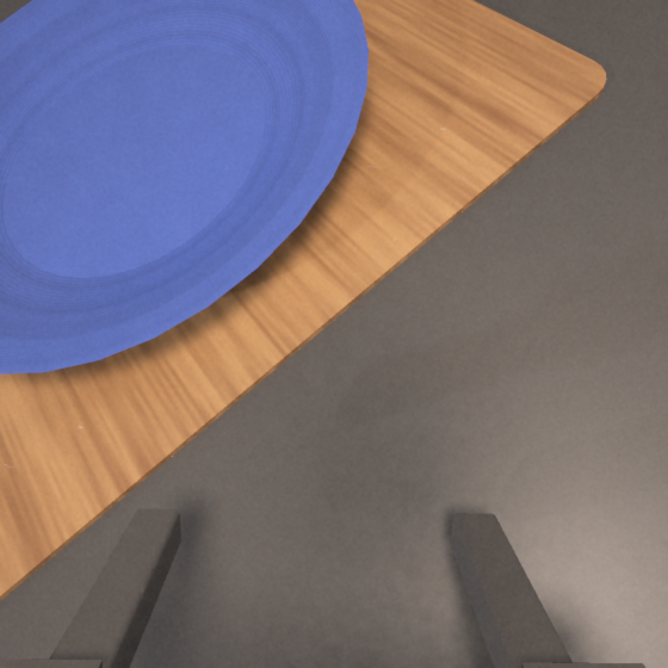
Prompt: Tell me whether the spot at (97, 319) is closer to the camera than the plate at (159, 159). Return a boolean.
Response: True

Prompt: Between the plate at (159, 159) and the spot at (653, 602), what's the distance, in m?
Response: Around 0.234 metres.

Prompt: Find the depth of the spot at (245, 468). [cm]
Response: Somewhere near 17.3 centimetres.

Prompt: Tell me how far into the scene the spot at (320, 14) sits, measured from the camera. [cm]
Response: Its depth is about 22.1 centimetres.

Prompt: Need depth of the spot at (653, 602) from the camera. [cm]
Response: Roughly 13.2 centimetres from the viewpoint.

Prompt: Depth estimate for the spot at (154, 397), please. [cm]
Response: Estimated at 18.9 centimetres.

